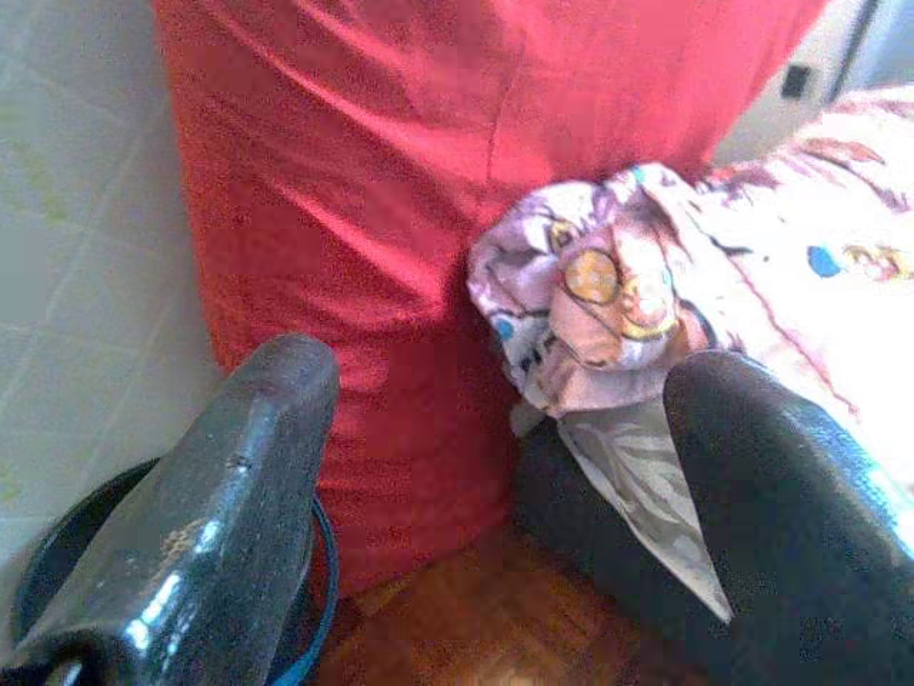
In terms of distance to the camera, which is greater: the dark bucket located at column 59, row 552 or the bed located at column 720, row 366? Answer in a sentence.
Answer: The dark bucket is further away.
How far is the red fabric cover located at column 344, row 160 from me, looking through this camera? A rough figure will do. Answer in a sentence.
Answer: Its depth is about 0.49 meters.
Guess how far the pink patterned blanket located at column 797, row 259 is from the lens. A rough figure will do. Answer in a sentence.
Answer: It's roughly 0.74 meters from the lens.
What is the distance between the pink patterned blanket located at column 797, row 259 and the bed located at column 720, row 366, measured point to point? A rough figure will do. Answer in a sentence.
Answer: I get 0.77 meters.
